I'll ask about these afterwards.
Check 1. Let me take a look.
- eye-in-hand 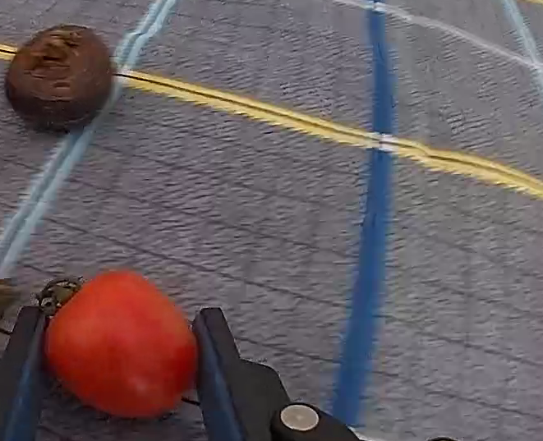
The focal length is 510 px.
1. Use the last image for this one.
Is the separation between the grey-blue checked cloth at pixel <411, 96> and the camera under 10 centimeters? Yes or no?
No.
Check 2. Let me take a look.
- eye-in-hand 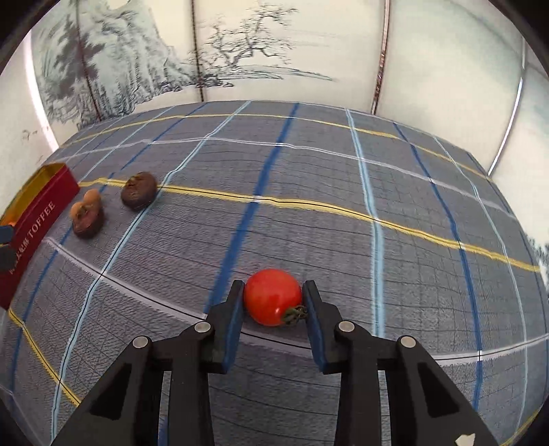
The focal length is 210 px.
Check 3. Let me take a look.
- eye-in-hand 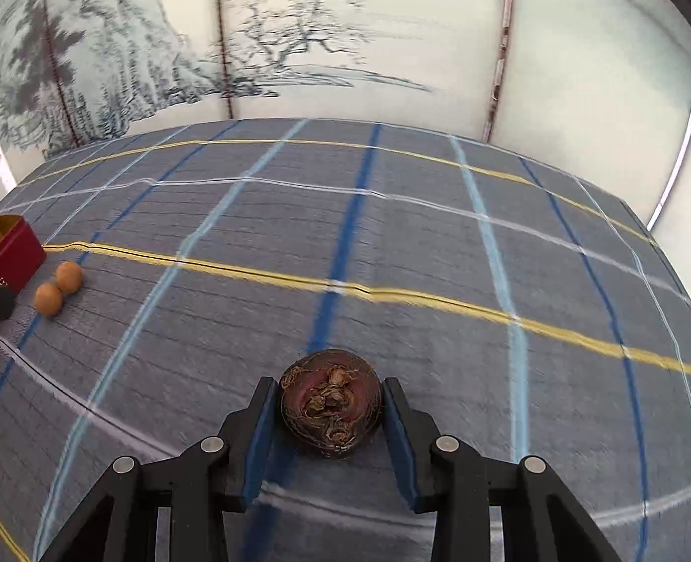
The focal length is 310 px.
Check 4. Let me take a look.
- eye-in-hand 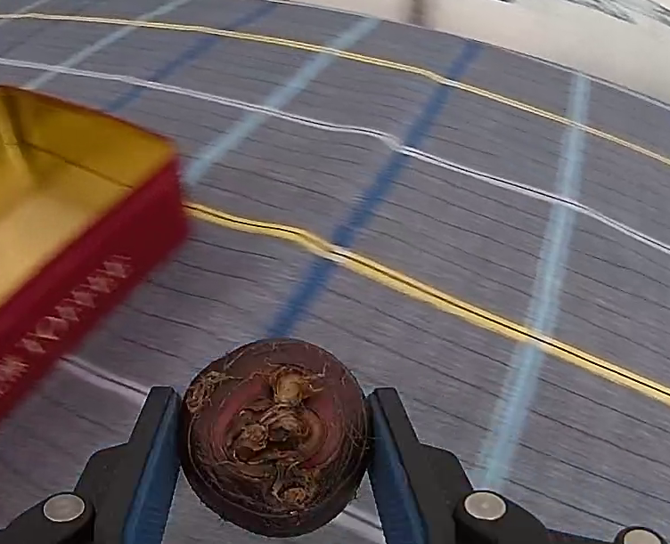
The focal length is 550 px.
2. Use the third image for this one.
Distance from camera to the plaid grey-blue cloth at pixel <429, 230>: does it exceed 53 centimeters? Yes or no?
No.
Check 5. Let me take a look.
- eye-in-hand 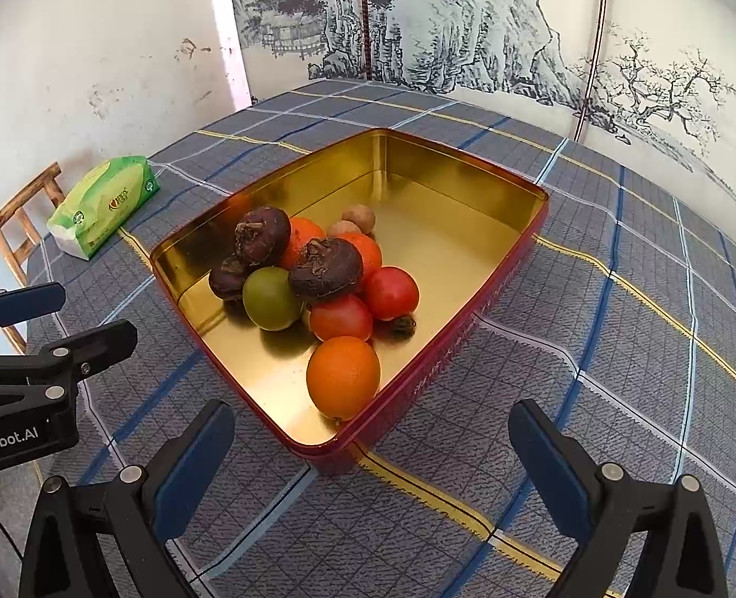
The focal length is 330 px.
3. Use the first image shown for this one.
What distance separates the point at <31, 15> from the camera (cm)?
Around 20.3 centimeters.
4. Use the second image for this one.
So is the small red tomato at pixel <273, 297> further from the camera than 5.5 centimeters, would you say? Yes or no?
Yes.
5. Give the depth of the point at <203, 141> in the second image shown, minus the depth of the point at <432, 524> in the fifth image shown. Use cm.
14.6 centimeters.
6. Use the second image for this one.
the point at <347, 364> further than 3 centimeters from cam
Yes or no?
Yes.
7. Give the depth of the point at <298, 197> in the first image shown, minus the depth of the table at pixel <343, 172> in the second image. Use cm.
-4.7 centimeters.
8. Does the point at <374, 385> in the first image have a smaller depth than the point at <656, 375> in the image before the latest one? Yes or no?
Yes.
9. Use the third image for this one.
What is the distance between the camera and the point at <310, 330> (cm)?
Around 14.7 centimeters.
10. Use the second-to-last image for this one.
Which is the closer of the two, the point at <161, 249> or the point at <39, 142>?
The point at <161, 249>.
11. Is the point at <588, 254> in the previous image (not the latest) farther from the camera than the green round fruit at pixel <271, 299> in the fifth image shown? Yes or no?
Yes.
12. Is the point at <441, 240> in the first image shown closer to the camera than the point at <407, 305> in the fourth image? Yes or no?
Yes.
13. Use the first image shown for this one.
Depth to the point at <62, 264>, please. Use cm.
Around 13.5 centimeters.
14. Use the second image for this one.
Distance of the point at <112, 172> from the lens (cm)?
Around 23.1 centimeters.
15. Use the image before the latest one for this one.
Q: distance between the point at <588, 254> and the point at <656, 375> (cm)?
Around 8.0 centimeters.
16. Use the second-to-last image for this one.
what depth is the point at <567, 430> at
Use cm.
Around 20.7 centimeters.
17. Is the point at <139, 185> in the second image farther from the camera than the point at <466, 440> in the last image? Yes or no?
Yes.
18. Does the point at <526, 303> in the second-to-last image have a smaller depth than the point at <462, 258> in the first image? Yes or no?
No.
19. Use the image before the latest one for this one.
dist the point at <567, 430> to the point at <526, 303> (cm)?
Around 6.9 centimeters.
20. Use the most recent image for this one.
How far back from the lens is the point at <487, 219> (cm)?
Around 26.3 centimeters.
